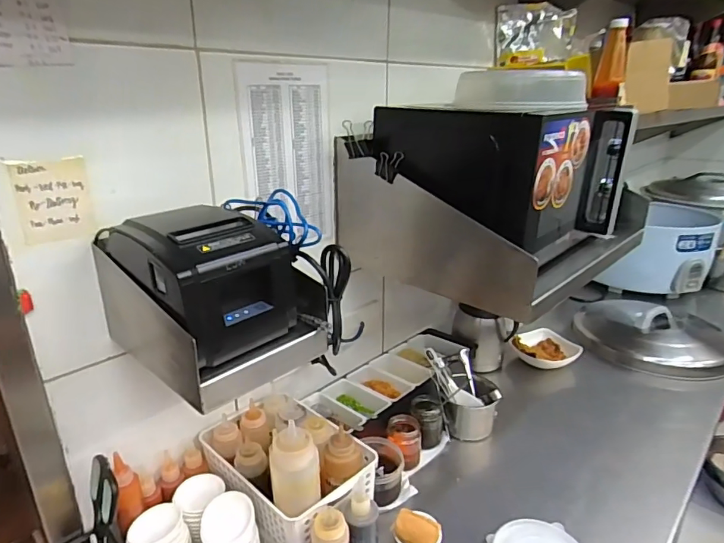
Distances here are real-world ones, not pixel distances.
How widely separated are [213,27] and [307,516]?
689 mm

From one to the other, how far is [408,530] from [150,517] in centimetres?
37.3

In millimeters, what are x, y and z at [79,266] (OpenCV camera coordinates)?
(-360, -7, 590)

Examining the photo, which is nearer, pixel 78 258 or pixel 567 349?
pixel 78 258

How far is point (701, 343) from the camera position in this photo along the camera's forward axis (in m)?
1.31

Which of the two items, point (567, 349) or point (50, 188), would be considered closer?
point (50, 188)

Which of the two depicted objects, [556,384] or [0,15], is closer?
[0,15]

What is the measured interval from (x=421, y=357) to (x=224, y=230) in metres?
0.64

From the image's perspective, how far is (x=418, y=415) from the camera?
0.93 meters

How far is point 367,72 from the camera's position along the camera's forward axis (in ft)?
2.91

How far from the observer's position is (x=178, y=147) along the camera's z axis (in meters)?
0.66

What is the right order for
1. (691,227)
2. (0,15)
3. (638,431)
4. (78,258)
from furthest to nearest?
(691,227) → (638,431) → (78,258) → (0,15)

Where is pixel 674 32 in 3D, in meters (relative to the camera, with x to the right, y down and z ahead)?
(0.775, -0.594, 1.215)

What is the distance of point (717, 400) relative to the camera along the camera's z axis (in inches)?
47.74

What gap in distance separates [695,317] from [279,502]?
4.870 ft

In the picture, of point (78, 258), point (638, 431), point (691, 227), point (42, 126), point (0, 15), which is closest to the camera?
point (0, 15)

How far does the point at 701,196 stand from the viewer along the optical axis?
183.9 centimetres

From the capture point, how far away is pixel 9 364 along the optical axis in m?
0.55

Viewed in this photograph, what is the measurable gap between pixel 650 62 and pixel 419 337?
2.805 feet

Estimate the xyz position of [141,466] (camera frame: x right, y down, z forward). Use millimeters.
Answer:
(-336, 296, 705)

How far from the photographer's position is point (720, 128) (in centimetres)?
231.8

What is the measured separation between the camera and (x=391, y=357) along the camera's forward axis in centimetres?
110.3

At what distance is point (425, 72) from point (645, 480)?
3.479 ft
